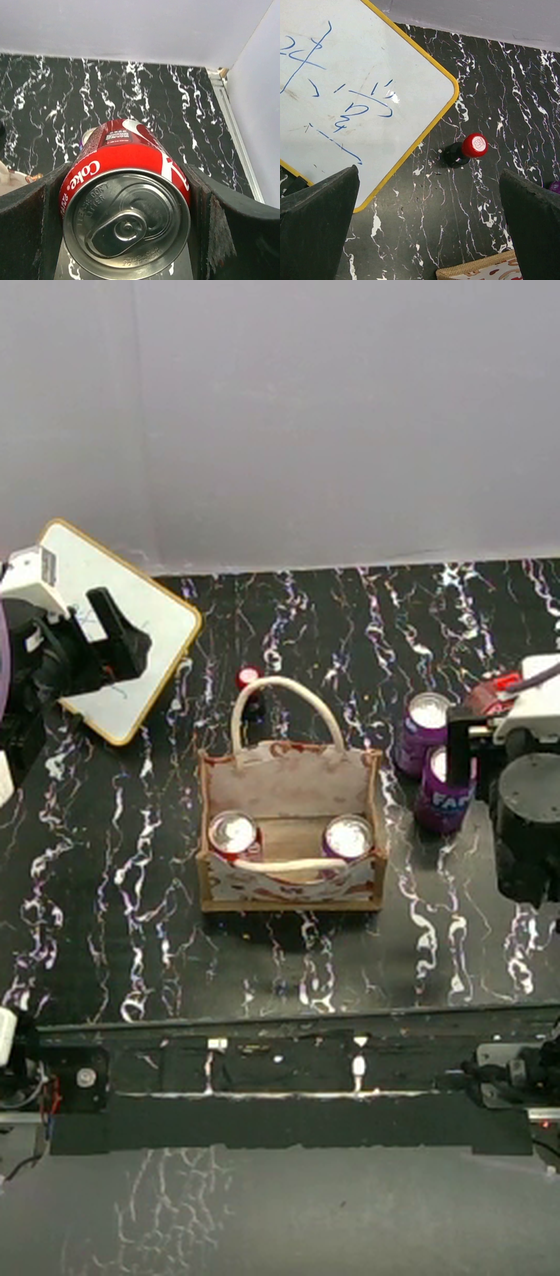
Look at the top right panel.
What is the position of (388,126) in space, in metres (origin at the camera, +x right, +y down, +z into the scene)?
(-0.037, -0.016, 0.282)

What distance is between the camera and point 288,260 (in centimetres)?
8.1

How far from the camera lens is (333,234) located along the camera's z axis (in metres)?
0.12

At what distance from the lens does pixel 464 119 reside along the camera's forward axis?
439 millimetres

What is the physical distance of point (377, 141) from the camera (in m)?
0.28

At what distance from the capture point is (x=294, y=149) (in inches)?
11.22

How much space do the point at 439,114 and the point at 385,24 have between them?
118 mm

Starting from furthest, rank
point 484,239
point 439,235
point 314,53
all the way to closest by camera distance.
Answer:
point 484,239 → point 439,235 → point 314,53

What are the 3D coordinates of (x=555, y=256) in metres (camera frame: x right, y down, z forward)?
(0.045, 0.038, 0.075)

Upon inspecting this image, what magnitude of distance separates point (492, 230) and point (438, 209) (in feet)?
0.34

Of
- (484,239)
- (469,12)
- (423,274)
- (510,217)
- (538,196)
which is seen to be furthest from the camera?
(469,12)

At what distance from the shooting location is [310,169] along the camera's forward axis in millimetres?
288

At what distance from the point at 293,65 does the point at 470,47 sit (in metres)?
0.36

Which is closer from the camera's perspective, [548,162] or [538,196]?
[538,196]

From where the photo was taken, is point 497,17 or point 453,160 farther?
point 497,17

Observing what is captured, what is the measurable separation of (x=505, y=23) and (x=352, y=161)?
0.44m

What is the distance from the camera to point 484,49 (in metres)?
0.52

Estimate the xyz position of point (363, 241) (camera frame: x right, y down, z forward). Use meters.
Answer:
(-0.075, 0.134, 0.314)

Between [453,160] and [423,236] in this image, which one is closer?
[423,236]

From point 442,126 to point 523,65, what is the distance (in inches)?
11.36

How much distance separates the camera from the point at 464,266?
34.8 centimetres

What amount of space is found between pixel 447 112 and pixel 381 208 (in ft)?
0.67

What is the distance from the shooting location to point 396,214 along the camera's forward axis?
1.118 ft
